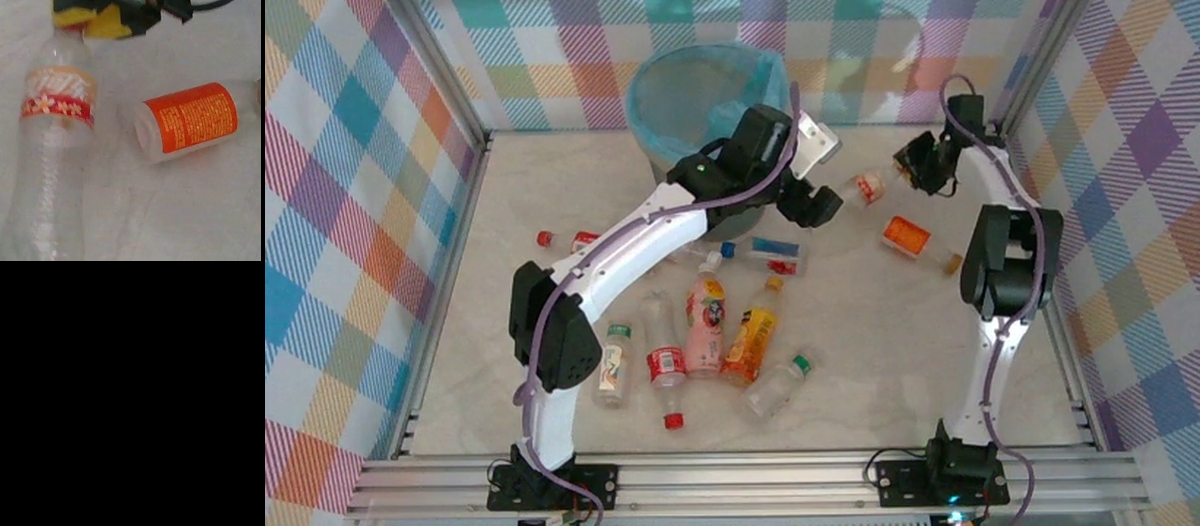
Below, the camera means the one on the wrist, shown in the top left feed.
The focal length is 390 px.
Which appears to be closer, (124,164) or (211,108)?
(211,108)

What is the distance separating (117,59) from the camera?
45.5 cm

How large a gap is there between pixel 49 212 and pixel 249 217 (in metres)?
0.185

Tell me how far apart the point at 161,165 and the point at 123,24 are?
143 millimetres

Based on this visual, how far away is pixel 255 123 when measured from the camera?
0.416m

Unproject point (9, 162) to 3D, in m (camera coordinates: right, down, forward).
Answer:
(-0.121, 0.032, 0.382)

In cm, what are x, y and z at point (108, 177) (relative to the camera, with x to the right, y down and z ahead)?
(-2.2, 4.6, 38.0)

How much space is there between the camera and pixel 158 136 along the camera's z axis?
1.128 ft

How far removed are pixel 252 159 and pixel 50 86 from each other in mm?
215

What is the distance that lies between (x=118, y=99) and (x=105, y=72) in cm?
3.9

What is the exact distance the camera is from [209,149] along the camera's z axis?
1.320 feet

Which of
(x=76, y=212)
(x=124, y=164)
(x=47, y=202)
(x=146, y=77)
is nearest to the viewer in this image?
(x=47, y=202)

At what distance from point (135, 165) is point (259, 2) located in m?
0.277

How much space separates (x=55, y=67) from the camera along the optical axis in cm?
31.1

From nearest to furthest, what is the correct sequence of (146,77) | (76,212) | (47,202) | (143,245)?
1. (47,202)
2. (76,212)
3. (143,245)
4. (146,77)

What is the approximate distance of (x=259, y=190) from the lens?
1.256 feet

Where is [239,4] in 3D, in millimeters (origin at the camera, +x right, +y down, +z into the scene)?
(134, -156, 509)

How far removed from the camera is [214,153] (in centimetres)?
40.0

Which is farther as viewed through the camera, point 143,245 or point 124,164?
point 124,164

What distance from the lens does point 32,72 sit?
12.56 inches

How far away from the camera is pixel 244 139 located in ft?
1.346

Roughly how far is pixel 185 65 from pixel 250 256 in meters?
0.216

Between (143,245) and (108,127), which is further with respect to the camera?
(108,127)
